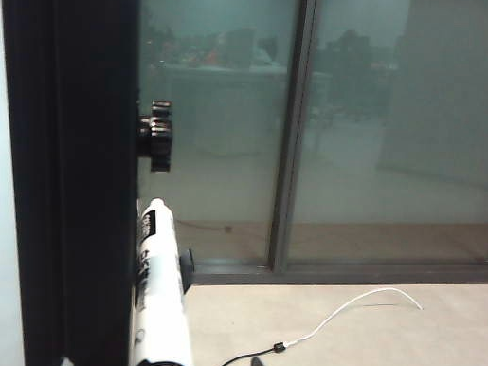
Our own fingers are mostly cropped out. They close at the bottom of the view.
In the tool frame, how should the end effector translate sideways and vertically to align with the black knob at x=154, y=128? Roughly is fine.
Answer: Left by 1 cm, then up by 3 cm.
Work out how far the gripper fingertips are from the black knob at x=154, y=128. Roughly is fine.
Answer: 7 cm.
